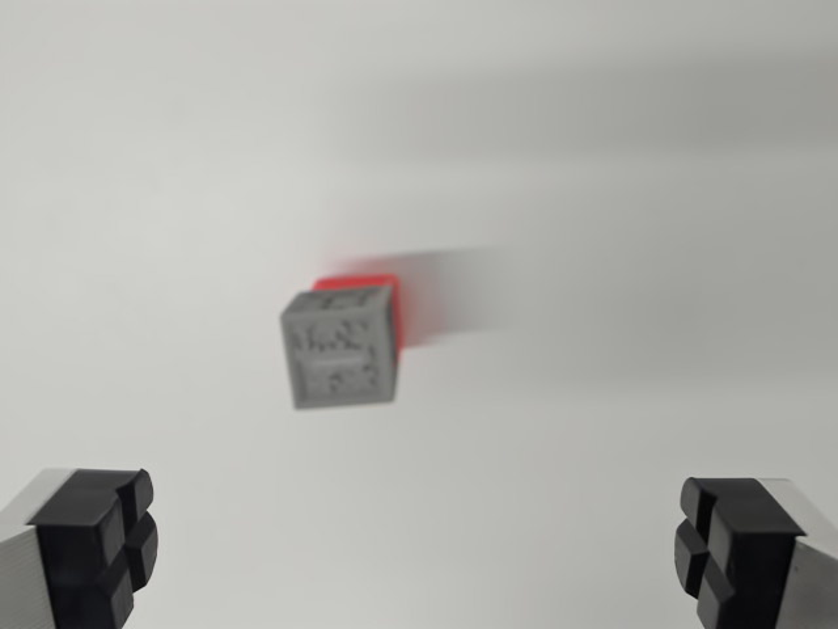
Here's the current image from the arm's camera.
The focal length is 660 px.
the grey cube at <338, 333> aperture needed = 5.7 centimetres
